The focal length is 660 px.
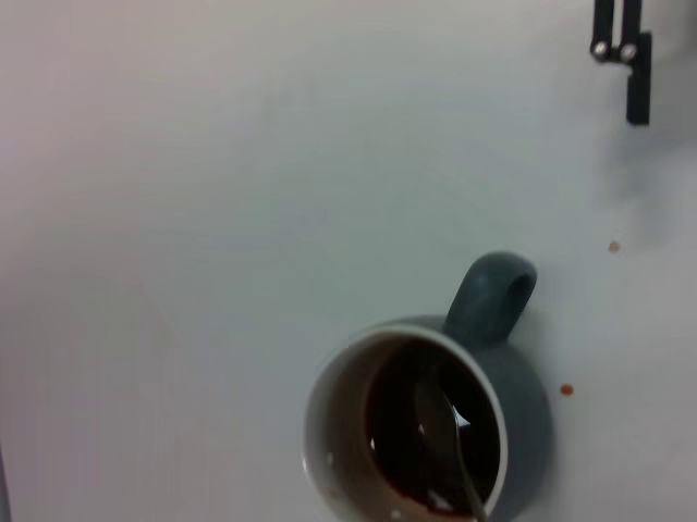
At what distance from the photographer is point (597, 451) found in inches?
11.42

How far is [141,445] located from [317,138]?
0.204m

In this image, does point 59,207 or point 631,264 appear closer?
point 631,264

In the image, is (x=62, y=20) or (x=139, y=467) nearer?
(x=139, y=467)

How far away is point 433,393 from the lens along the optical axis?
0.310m

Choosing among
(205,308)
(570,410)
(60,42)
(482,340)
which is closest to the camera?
(482,340)

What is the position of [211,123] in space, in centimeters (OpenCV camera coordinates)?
(-7.7, -8.3, 39.4)

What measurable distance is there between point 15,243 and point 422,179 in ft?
0.923

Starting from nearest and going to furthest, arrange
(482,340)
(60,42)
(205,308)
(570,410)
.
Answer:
(482,340) → (570,410) → (205,308) → (60,42)

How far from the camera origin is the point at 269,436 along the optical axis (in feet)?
1.163

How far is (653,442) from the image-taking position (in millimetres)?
282

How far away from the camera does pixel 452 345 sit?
236 millimetres

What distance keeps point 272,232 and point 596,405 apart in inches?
7.32

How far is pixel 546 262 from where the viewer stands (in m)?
0.308

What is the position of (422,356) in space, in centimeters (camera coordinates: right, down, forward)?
(3.8, 4.4, 31.3)

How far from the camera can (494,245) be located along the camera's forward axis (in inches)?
12.55

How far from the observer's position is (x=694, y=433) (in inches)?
10.89

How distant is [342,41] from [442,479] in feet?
0.765

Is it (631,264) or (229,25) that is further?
(229,25)

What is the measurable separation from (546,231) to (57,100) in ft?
1.082

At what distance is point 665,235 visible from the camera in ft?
0.951

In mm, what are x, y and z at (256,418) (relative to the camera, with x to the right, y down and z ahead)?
(-46, 84, 359)
